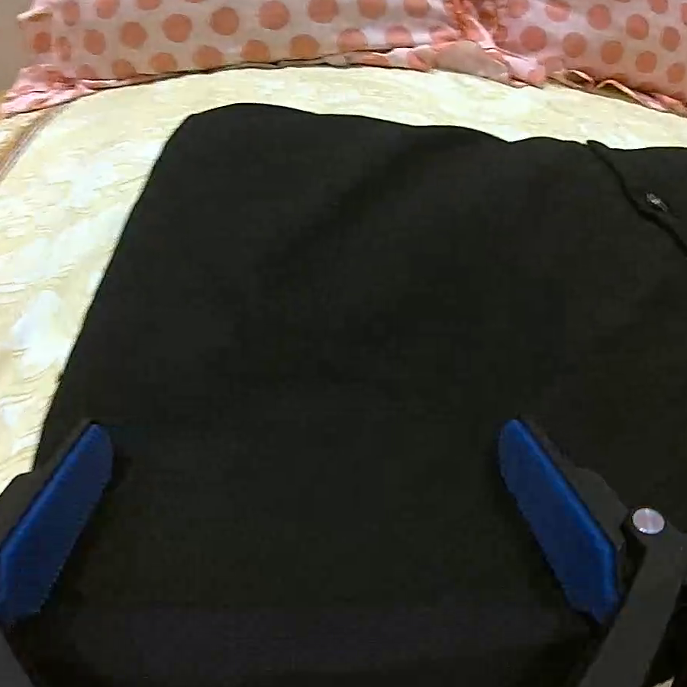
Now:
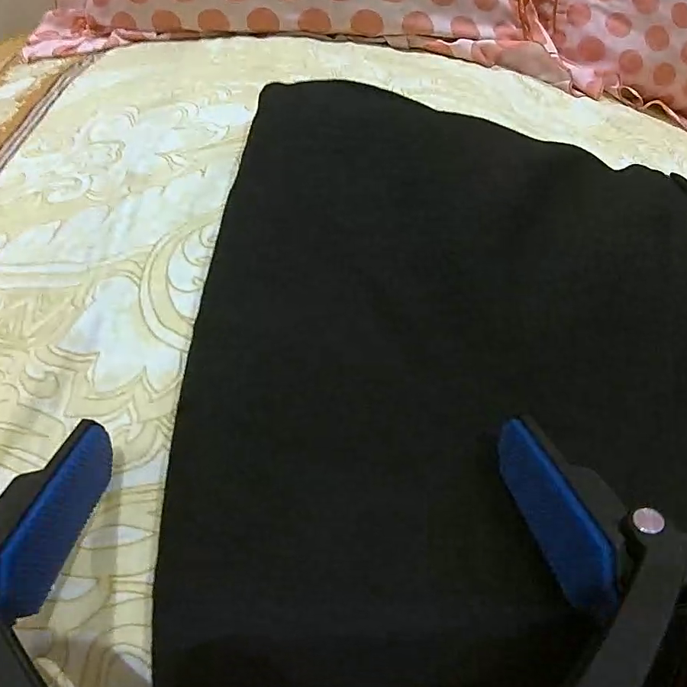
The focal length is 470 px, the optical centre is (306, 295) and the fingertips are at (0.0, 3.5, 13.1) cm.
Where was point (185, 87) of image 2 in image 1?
[129, 127]
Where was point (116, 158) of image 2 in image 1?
[64, 195]
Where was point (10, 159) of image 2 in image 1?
out of view
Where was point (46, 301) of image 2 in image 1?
out of view
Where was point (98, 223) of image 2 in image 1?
[42, 251]
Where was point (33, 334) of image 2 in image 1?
out of view
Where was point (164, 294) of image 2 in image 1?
[84, 305]
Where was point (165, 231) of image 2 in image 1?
[87, 255]
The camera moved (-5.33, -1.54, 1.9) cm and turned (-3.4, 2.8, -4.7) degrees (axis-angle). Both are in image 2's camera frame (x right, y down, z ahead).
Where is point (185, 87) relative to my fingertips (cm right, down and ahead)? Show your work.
Same point in image 1: (129, 127)
Lens distortion: too large to triangulate
Estimated depth: about 27.5 cm
Right of the camera: about -7.8 cm
Down from the camera: about -13.4 cm
Offset = (right, down, depth) - fingertips = (-7.8, -13.4, 27.5) - (0.0, 3.5, 13.1) = (-7.8, -16.9, 14.4) cm
Between the fingers? no
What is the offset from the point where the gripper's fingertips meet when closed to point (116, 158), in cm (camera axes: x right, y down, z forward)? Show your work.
Same point in image 1: (64, 195)
Lens distortion: too large to triangulate
Estimated depth: about 21.5 cm
Right of the camera: about -9.5 cm
Down from the camera: about -6.9 cm
Offset = (right, down, depth) - fingertips = (-9.5, -6.9, 21.5) - (0.0, 3.5, 13.1) = (-9.5, -10.4, 8.4) cm
Between the fingers? no
